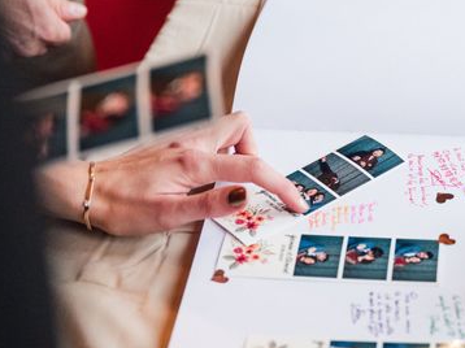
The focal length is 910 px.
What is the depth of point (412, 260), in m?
0.739
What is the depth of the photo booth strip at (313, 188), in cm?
83.0
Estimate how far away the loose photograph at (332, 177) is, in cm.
84.2
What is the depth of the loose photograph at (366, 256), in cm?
74.5
